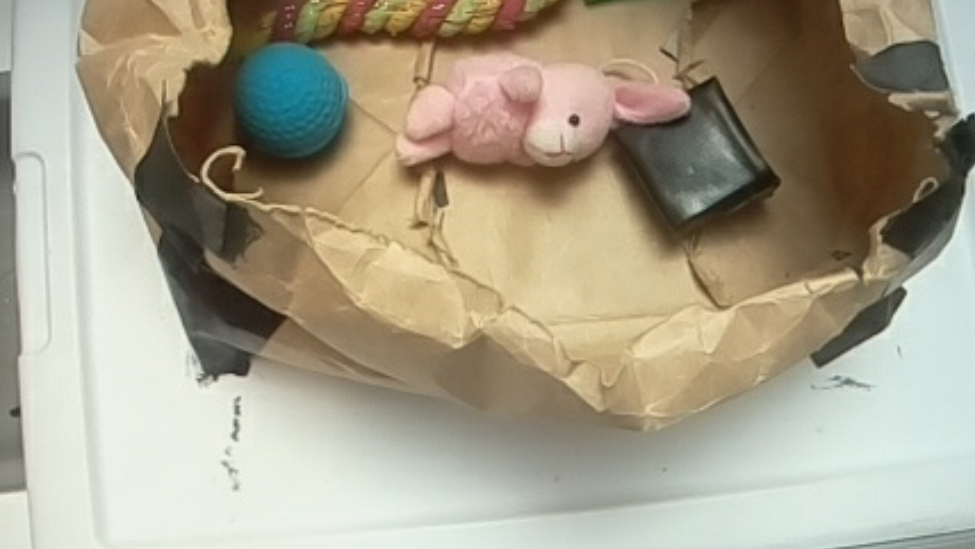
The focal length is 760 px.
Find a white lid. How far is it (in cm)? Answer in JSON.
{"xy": [531, 481], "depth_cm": 29.8}
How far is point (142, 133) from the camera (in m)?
0.197
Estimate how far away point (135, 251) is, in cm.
31.0
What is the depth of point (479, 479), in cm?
29.8
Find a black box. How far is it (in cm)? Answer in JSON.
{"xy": [693, 165], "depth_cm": 27.3}
